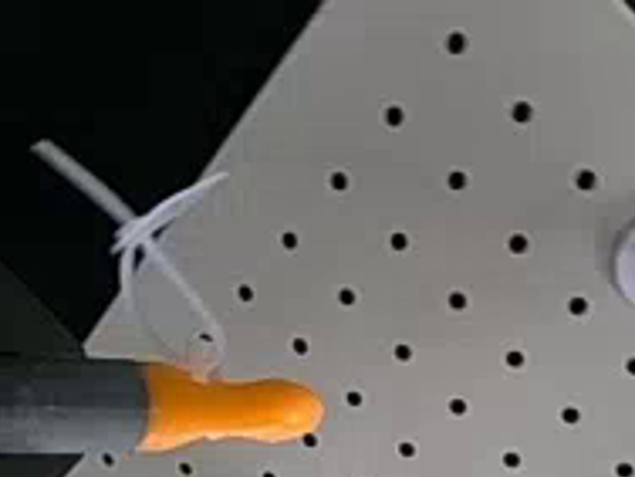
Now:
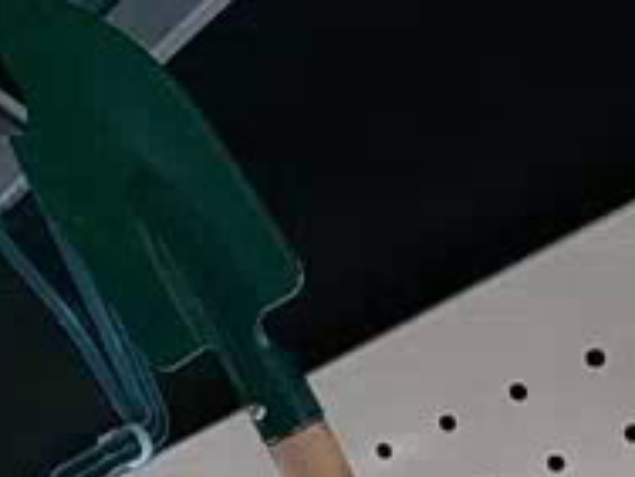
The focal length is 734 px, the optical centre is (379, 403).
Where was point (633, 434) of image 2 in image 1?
[303, 348]
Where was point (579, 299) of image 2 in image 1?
[212, 250]
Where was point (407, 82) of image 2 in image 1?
[25, 117]
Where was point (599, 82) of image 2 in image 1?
[154, 69]
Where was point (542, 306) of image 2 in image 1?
[190, 264]
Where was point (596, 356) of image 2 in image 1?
[248, 293]
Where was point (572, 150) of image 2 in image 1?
[161, 130]
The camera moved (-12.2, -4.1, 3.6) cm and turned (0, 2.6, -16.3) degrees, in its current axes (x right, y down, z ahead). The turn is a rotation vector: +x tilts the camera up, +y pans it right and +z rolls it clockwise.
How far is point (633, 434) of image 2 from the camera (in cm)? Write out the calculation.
In image 1: (303, 348)
Lens distortion: small
With the camera's turn undone = (303, 348) rotated by (0, -2.6, 16.3) degrees = (288, 324)
Disparity in x = 288 - 633 = -345 px
Pixels from centre = 288 - 379 = -91 px
Depth = (focal length * move right - pixels from centre * move ahead) / disparity = (734 * (-12.2) - (-91) * 3.6) / (-345) = (-8954.8 - (-327.6)) / (-345) = -8627.2 / (-345) = 25.0 cm
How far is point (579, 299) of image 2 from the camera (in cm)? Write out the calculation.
In image 1: (212, 250)
Lens distortion: small
With the camera's turn undone = (212, 250) rotated by (0, -2.6, 16.3) degrees = (227, 203)
Disparity in x = 227 - 579 = -352 px
Pixels from centre = 227 - 379 = -152 px
Depth = (focal length * move right - pixels from centre * move ahead) / disparity = (734 * (-12.2) - (-152) * 3.6) / (-352) = (-8954.8 - (-547.2)) / (-352) = -8407.6 / (-352) = 23.9 cm
